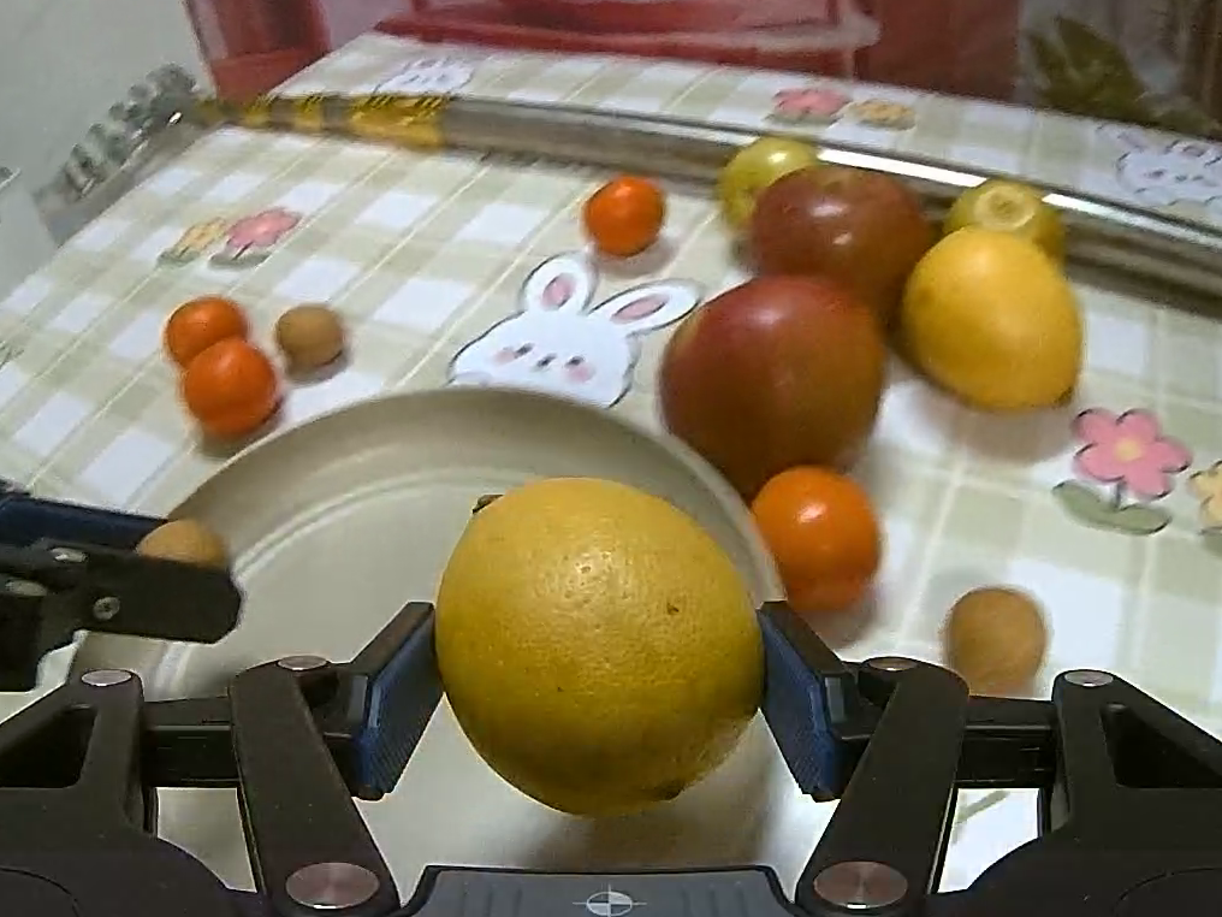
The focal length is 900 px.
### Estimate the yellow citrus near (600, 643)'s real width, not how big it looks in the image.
4.7 cm

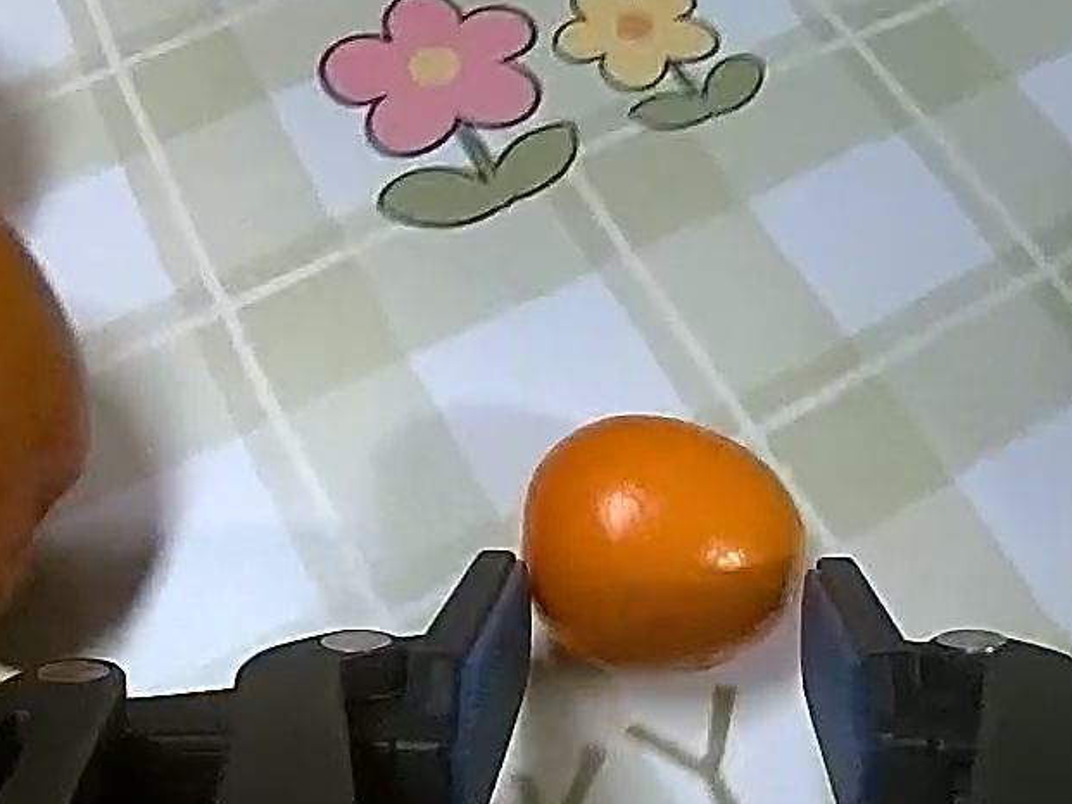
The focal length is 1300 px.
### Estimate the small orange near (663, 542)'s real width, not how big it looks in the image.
3.5 cm

